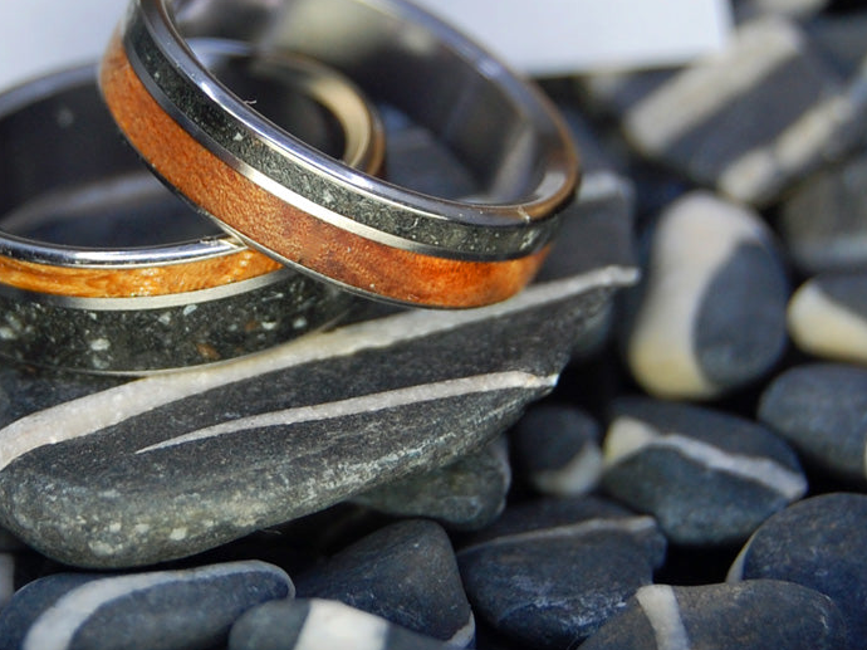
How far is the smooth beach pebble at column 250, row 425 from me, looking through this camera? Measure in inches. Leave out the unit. 3.6
